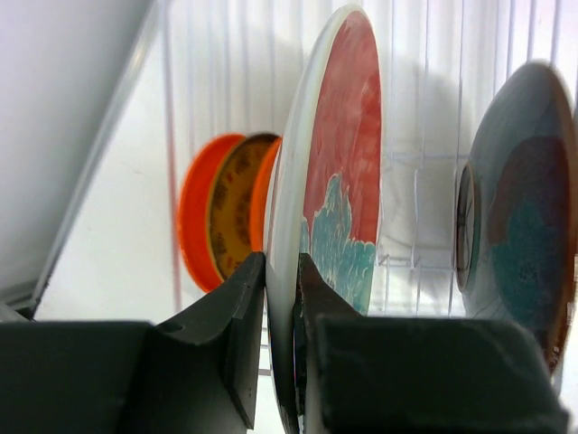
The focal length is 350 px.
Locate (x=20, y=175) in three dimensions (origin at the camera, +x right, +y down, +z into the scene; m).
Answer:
(-0.352, -0.060, 0.453)

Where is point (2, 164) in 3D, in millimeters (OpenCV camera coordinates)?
(-351, -70, 423)

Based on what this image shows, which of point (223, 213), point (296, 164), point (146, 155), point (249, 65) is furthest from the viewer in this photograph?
point (146, 155)

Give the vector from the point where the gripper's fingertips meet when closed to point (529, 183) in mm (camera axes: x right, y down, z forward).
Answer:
(121, -35, 20)

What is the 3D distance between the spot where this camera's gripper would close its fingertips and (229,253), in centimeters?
14.7

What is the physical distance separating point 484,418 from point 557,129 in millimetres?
169

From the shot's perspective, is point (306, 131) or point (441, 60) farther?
point (441, 60)

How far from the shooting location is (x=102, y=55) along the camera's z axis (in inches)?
17.66

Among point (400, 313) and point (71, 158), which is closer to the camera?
point (400, 313)

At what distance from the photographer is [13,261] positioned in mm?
520

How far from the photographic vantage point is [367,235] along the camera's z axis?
0.264 meters

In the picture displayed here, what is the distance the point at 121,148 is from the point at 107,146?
0.77 inches

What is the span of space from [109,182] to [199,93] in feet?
0.533

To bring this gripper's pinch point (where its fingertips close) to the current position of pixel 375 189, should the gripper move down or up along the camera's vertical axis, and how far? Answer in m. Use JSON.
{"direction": "up", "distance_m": 0.041}

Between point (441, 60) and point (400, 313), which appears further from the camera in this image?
point (400, 313)

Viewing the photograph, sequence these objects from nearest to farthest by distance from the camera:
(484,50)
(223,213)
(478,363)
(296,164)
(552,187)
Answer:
(478,363)
(296,164)
(552,187)
(223,213)
(484,50)

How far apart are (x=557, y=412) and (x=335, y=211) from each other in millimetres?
182

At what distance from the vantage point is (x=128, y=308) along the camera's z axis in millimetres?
460

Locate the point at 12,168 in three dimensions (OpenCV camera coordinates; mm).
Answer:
(-350, -67, 437)

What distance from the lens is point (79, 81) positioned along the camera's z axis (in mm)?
447

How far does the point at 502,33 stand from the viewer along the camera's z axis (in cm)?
33.2

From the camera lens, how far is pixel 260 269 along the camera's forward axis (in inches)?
4.85

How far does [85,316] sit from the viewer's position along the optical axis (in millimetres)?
477

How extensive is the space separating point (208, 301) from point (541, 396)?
77 millimetres

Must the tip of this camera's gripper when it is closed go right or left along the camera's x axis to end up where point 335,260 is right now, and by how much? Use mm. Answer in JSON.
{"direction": "right", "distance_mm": 33}

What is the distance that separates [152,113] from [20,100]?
5.75 inches

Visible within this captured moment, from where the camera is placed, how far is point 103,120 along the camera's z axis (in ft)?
1.666
